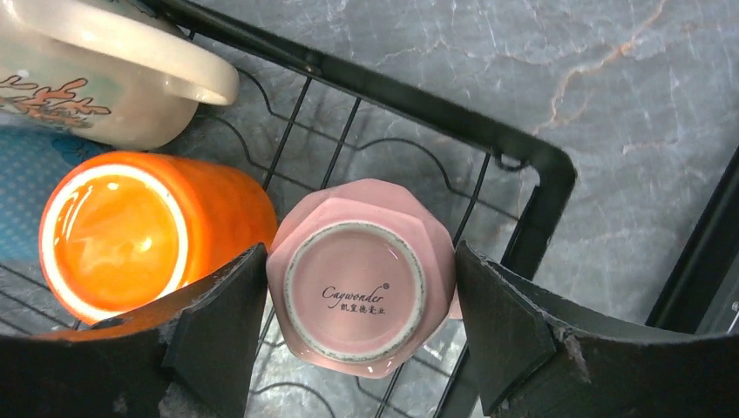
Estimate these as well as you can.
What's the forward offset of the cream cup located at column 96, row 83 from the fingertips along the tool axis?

7.9 centimetres

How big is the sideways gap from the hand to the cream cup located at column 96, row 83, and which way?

12.9 centimetres left

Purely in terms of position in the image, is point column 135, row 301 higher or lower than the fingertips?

lower

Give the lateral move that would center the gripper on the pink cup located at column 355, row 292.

0.2 centimetres left

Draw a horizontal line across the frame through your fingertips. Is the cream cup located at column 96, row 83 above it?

yes

